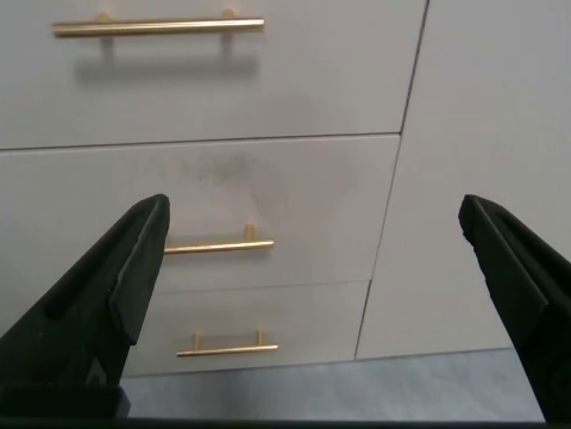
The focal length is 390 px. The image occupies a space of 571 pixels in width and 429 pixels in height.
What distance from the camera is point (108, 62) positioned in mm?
301

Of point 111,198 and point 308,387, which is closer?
point 111,198

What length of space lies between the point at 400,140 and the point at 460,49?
94 mm

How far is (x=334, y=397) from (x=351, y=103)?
565mm

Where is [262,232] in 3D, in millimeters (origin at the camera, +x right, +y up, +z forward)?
(-26, -21, 446)

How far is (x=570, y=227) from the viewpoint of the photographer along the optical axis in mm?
490

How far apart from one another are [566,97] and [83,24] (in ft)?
1.348

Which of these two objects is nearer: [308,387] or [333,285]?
[333,285]

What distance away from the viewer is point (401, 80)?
333 mm

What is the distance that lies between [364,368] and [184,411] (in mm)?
341

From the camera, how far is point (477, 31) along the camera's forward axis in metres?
0.309

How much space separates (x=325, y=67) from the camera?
1.049 ft

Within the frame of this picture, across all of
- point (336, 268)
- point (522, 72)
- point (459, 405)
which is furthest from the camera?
point (459, 405)

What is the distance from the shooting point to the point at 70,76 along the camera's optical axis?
1.002 feet

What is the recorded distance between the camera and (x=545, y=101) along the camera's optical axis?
0.358m

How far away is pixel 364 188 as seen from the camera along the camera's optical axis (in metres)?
0.414

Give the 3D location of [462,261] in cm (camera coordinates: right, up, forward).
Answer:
(23.9, -6.4, 52.0)

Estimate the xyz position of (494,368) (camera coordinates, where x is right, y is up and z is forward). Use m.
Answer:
(0.402, -0.297, 0.737)

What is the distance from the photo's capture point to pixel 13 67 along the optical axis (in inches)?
11.67

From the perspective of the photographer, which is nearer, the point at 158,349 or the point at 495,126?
the point at 495,126

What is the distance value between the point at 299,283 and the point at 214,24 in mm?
341

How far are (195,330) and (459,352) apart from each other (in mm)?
525

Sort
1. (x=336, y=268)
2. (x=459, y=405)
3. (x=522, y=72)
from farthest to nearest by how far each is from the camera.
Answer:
(x=459, y=405) > (x=336, y=268) > (x=522, y=72)
